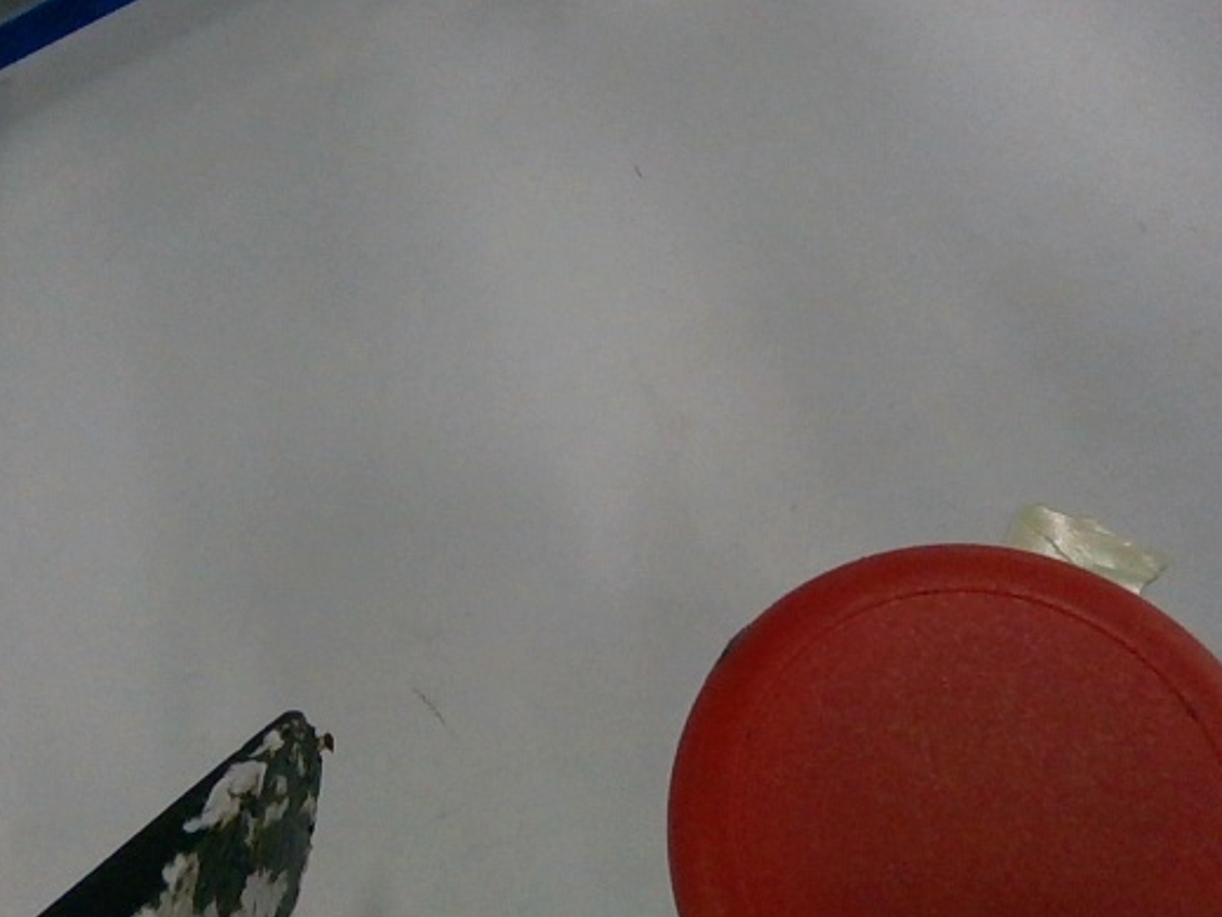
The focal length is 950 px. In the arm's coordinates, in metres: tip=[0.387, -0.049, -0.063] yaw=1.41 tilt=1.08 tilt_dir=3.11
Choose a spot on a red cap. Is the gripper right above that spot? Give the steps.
Red cap: pixel (999, 814)
Going straight down, the gripper lands at: (761, 812)
Offset right in the image ≈ 0.024 m
Offset up in the image ≈ -0.016 m
Image right, in the arm's axes = (cos(yaw), sin(yaw)) = (cos(1.41), sin(1.41)) = (0.160, 0.987)
Image up, in the arm's axes = (-sin(yaw), cos(yaw)) = (-0.987, 0.160)
Move = offset right · image right + offset up · image up = 0.024 · (0.160, 0.987) + (-0.016) · (-0.987, 0.160) = (0.020, 0.021) m
Target = tip + move = (0.387, -0.049) + (0.020, 0.021) = (0.407, -0.028) m
Distance to move = √(0.020² + 0.021²) = 0.029 m
Lined up (within 0.02 m)? 0.029 ≥ 0.02, so no
